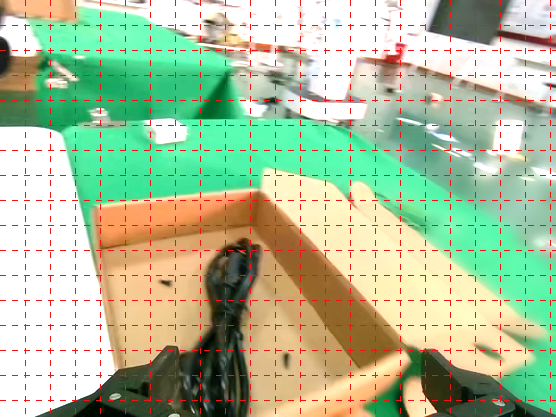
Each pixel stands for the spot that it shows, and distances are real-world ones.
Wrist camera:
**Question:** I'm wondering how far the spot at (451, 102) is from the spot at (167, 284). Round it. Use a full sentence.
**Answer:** Taking depth into account, the spot at (167, 284) and the spot at (451, 102) are 613 centimetres apart.

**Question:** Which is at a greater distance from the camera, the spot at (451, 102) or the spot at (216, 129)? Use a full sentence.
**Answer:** Of the spot at (451, 102) and the spot at (216, 129), the one farther from the camera is the spot at (451, 102).

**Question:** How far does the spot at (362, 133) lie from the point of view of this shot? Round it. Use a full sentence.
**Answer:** The distance between the lens and the spot at (362, 133) is 348 centimetres.

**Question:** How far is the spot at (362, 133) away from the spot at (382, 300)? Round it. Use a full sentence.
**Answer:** From the spot at (362, 133) to the spot at (382, 300) it is 339 centimetres.

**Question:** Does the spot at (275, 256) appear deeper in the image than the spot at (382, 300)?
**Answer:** Yes

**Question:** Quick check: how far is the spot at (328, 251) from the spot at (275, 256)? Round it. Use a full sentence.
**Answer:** A string stretched from the spot at (328, 251) to the spot at (275, 256) would measure 8 centimetres.

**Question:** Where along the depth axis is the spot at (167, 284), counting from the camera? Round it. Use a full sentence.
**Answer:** The spot at (167, 284) has a depth from the camera of 32 centimetres.

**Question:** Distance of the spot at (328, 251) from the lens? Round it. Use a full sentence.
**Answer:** The distance between the camera and the spot at (328, 251) comes out to 33 centimetres.

